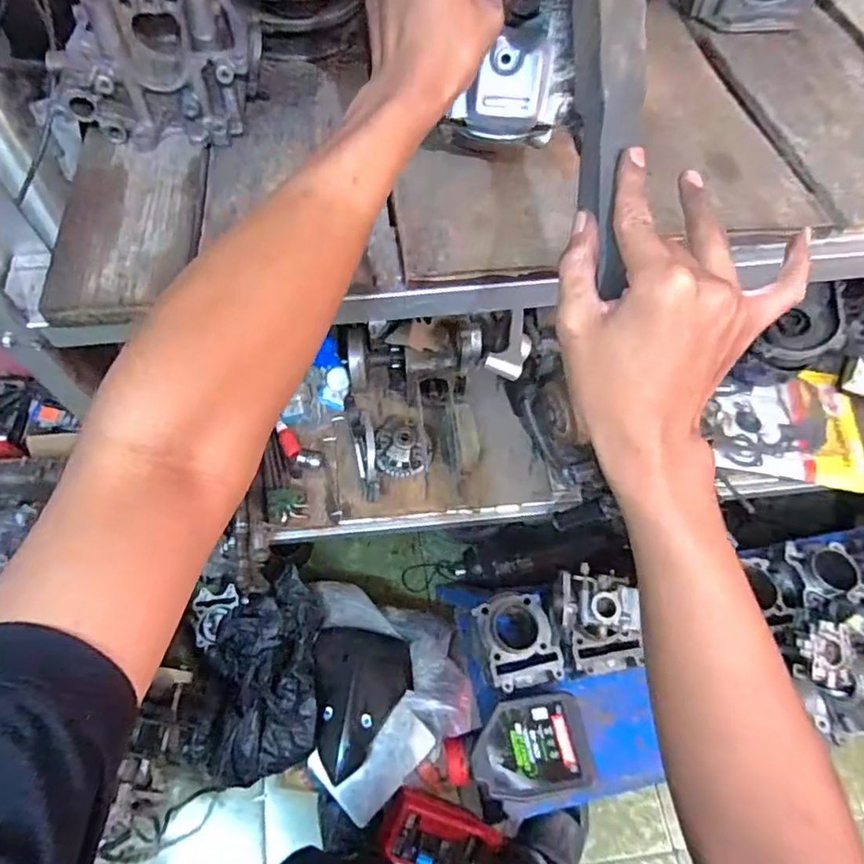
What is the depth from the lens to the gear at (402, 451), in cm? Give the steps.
Edge pixels: (400, 416), (400, 479)
Real span across the line of sight ≈ 10.7 cm
Span in the image = 479 - 416 = 63 px
Focal length ≈ 580 px
Distance = focal length * real span / span in the image = 580 * 10.7 / 63 = 98.5 cm
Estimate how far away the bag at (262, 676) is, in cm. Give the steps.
Edge pixels: (283, 570), (246, 787)
Real span across the line of sight ≈ 42.9 cm
Span in the image = sqrt((283 - 246)^2 + (787 - 570)^2) = 220 px
Distance = focal length * real span / span in the image = 580 * 42.9 / 220 = 113.1 cm
